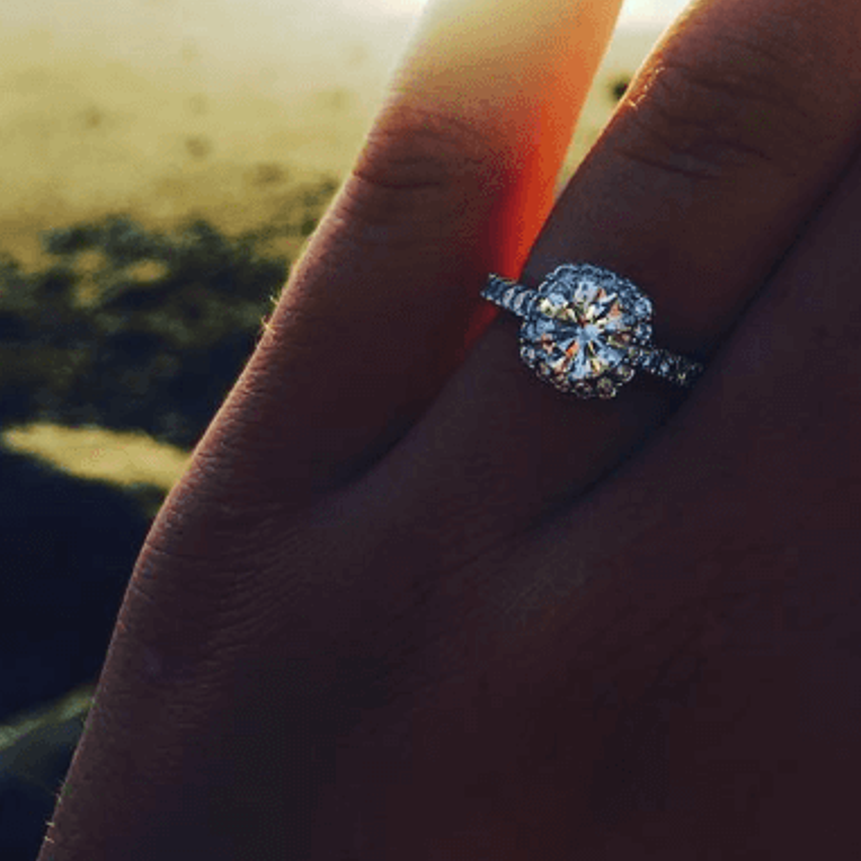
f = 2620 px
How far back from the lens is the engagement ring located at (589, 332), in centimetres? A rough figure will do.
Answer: 19
